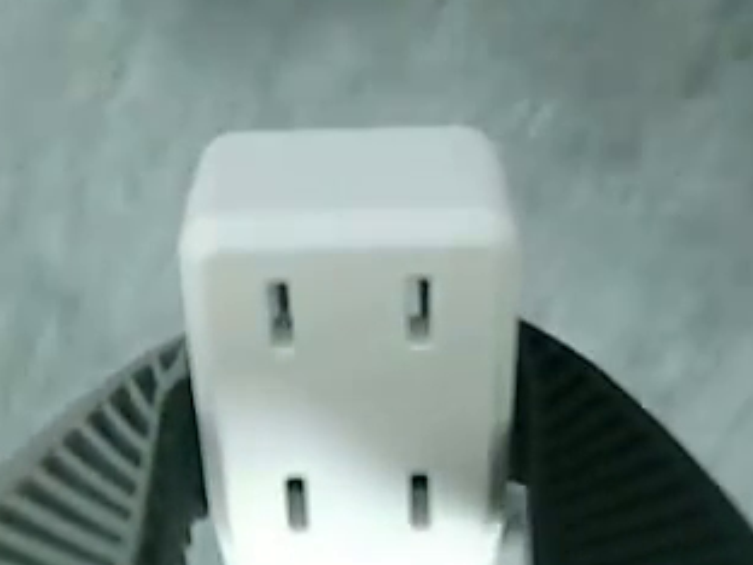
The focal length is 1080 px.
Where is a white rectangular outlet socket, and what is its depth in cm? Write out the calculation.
Pixel: (348, 259)
Edges: (194, 375), (512, 375)
Span in the image = 512 - 194 = 318 px
True span ≈ 3.0 cm
Depth = focal length × true span / span in the image = 1080 × 3.0 / 318 = 10.2 cm
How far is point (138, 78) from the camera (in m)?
0.198
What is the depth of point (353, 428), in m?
0.106
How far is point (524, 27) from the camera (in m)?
0.191
